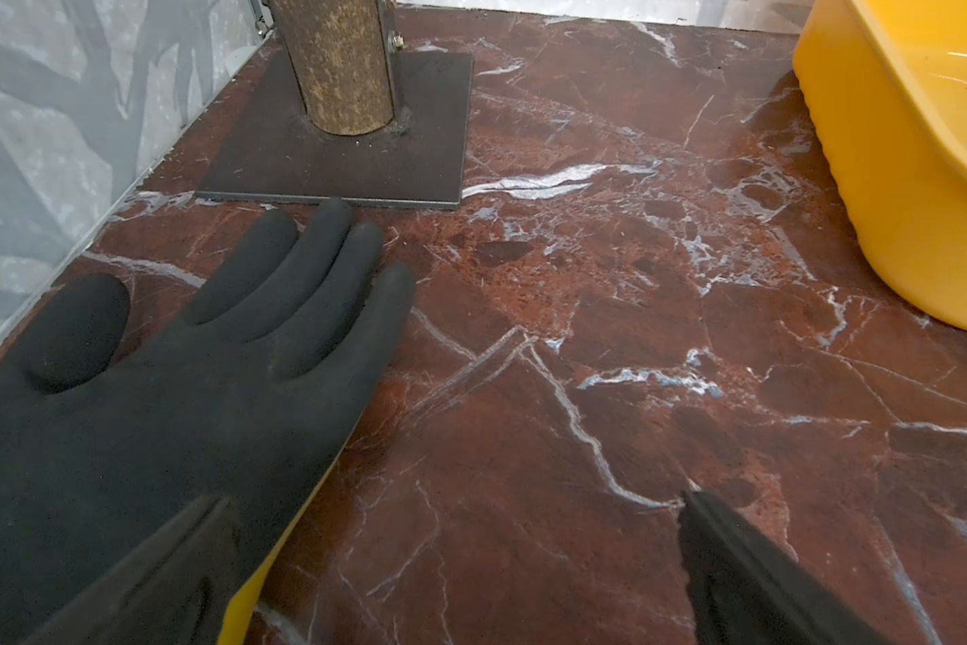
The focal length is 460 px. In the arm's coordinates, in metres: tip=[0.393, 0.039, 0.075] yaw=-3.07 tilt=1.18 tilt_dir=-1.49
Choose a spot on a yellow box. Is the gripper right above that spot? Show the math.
Yellow box: pixel (953, 54)
Going straight down, the gripper lands at: (459, 574)
Error right in the picture ≈ 0.324 m
Error up in the picture ≈ 0.265 m
Picture right, in the arm's axes = (cos(yaw), sin(yaw)) = (cos(-3.07), sin(-3.07)) = (-0.997, -0.072)
Picture up, in the arm's axes = (-sin(yaw), cos(yaw)) = (0.072, -0.997)
Move = error right × picture right + error up × picture up = 0.324 × (-0.997, -0.072) + 0.265 × (0.072, -0.997) = (-0.304, -0.288) m
Goal = tip + move = (0.393, 0.039) + (-0.304, -0.288) = (0.089, -0.249) m
Length of the move = √((-0.304)² + (-0.288)²) = 0.419 m
Lined up (within 0.02 m)? 0.419 ≥ 0.02, so no
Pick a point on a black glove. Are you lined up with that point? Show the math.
Black glove: pixel (227, 411)
Going straight down, the gripper lands at: (459, 574)
Error right in the picture ≈ -0.068 m
Error up in the picture ≈ 0.033 m
Picture right, in the arm's axes = (cos(yaw), sin(yaw)) = (cos(-3.07), sin(-3.07)) = (-0.997, -0.072)
Picture up, in the arm's axes = (-sin(yaw), cos(yaw)) = (0.072, -0.997)
Move = error right × picture right + error up × picture up = -0.068 × (-0.997, -0.072) + 0.033 × (0.072, -0.997) = (0.070, -0.028) m
Goal = tip + move = (0.393, 0.039) + (0.070, -0.028) = (0.463, 0.011) m
Length of the move = √(0.070² + (-0.028)²) = 0.075 m
Lined up (within 0.02 m)? 0.075 ≥ 0.02, so no
